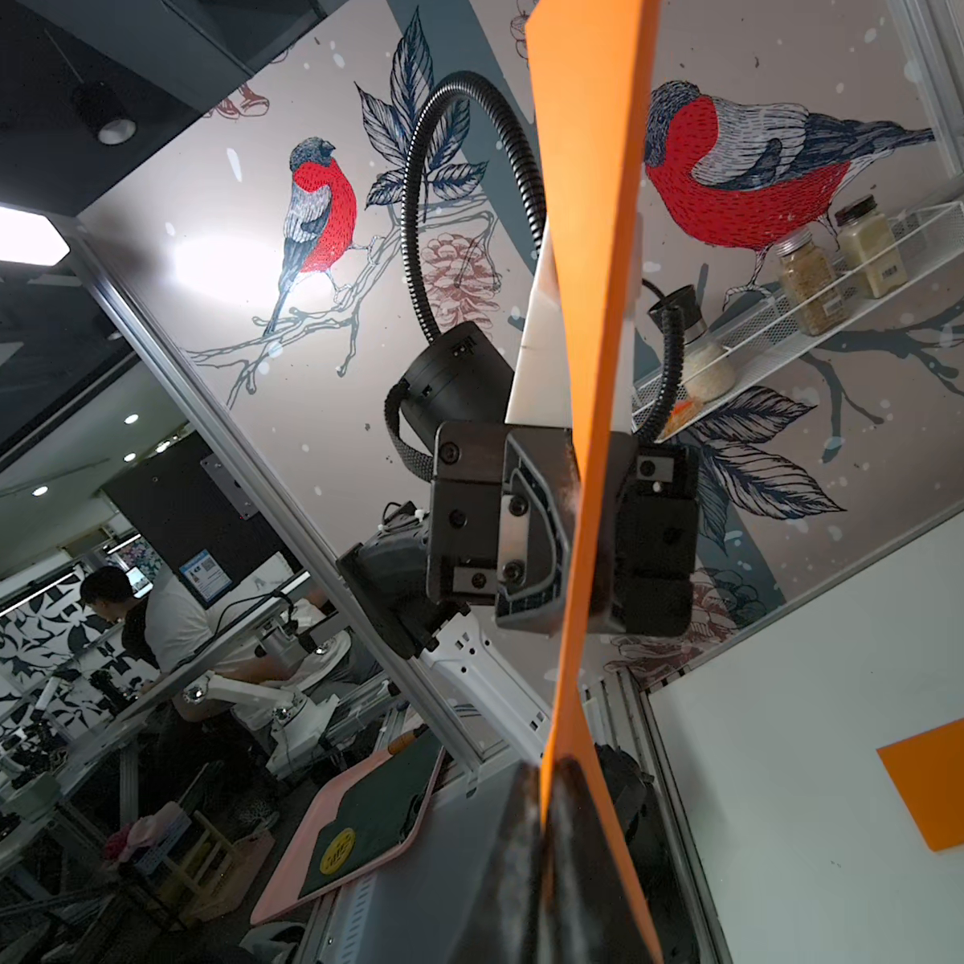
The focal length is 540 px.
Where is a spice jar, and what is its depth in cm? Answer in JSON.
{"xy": [865, 235], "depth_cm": 63.1}
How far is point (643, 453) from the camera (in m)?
0.21
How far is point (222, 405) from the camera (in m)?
0.76
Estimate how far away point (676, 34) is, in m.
0.68
